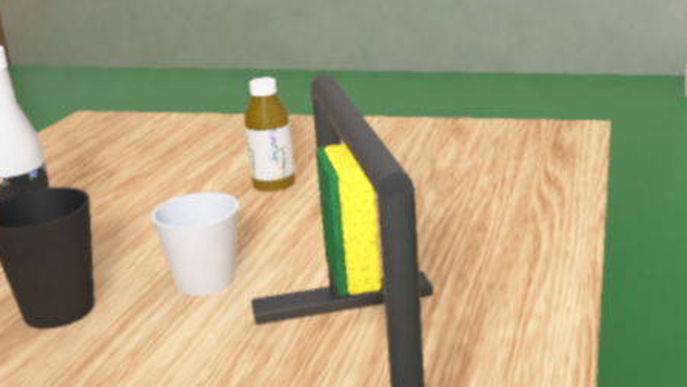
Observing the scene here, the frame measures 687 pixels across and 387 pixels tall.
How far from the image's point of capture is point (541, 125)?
3.867 ft

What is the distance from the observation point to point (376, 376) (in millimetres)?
666

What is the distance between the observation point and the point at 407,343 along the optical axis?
0.51 metres

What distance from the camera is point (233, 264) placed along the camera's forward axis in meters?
0.82

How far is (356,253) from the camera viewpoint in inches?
22.45

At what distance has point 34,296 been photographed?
2.470 ft

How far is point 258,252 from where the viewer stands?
0.88 m
